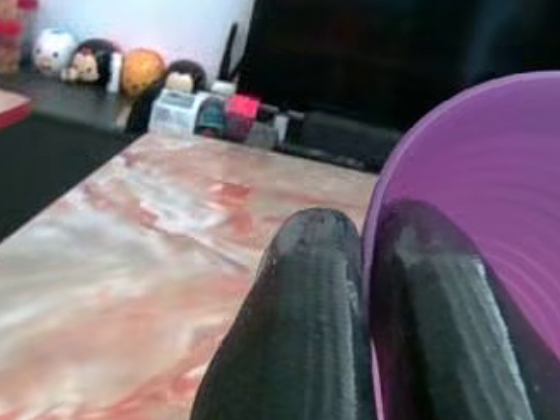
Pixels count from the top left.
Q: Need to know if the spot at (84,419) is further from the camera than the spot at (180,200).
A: No
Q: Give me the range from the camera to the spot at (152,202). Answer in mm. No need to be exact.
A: In camera coordinates, the spot at (152,202) has a depth of 621 mm.
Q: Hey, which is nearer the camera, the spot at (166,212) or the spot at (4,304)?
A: In the depth comparison of the spot at (166,212) and the spot at (4,304), the closer one is the spot at (4,304).
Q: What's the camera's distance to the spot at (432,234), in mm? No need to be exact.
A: From the lens, the spot at (432,234) is about 81 mm away.
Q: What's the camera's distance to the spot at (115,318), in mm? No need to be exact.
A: The distance between the camera and the spot at (115,318) comes out to 430 mm.
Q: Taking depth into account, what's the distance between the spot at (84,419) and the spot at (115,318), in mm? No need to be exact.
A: The real-world distance between the spot at (84,419) and the spot at (115,318) is approximately 97 mm.
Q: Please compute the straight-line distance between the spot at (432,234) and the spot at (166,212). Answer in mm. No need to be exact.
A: In the real scene, the spot at (432,234) and the spot at (166,212) are separated by 538 mm, point to point.
